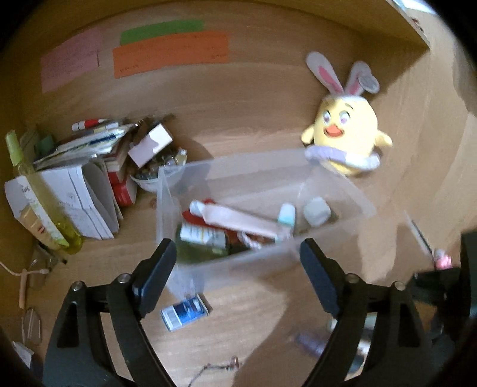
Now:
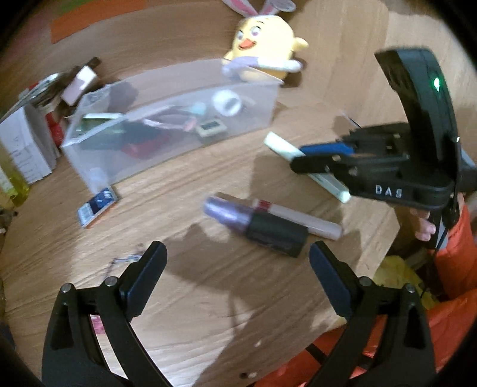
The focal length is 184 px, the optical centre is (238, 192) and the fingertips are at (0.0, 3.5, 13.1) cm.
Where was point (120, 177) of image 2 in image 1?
[210, 287]
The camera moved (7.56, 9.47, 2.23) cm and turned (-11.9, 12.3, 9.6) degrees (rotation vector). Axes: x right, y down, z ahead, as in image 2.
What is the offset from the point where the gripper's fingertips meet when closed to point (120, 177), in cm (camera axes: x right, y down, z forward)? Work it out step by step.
Same point in image 1: (210, 287)
Lens distortion: too large to triangulate
Depth ≈ 17.6 cm
Right of the camera ≈ -13.3 cm
Down from the camera ≈ -1.7 cm
From the fingertips = (right, down, depth) - fingertips = (-13.3, -1.7, 17.6) - (0.0, 3.5, 13.1) = (-13.3, -5.2, 4.5) cm
Is that point where the fingertips would close? no
